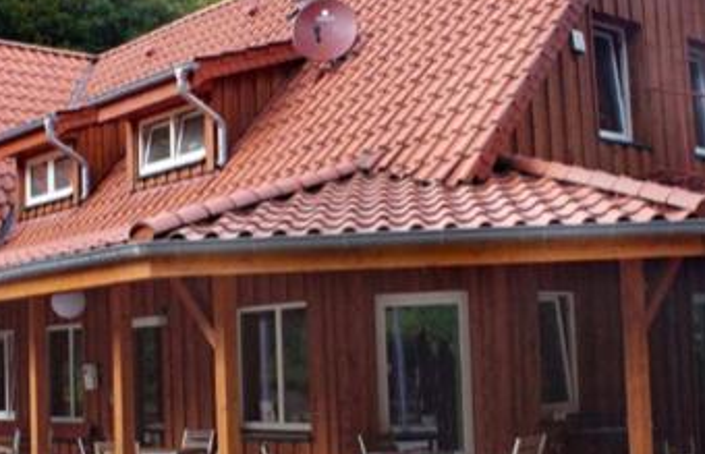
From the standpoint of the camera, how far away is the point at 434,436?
1098cm

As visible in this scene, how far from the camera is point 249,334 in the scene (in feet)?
39.4

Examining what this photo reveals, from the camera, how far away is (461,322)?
11.0 meters

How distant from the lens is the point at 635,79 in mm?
12902

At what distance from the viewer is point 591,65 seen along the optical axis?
40.4 ft

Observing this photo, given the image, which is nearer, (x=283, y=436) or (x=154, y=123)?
(x=283, y=436)

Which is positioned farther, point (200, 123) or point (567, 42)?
point (200, 123)

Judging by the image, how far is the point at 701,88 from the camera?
14215mm

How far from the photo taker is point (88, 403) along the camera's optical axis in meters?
14.6

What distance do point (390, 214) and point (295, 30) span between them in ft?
16.7

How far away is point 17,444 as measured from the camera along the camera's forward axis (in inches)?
547

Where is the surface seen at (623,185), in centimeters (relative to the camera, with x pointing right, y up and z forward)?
(201, 31, 942)

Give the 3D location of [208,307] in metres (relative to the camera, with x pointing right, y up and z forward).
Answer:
(-1.41, -0.79, 12.33)

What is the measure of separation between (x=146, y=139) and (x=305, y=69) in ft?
7.14

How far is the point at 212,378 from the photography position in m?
12.3

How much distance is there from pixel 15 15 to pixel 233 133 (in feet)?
62.2

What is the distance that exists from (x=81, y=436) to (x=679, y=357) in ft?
22.1

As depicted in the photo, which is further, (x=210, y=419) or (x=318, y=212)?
(x=210, y=419)

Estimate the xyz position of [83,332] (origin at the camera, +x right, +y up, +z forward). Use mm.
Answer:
(-3108, -1223, 14604)

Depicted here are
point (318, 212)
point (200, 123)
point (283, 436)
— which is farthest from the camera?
point (200, 123)

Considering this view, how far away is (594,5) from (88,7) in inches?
865

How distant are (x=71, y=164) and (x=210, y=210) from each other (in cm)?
728

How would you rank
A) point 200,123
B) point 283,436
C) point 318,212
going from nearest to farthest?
point 318,212, point 283,436, point 200,123
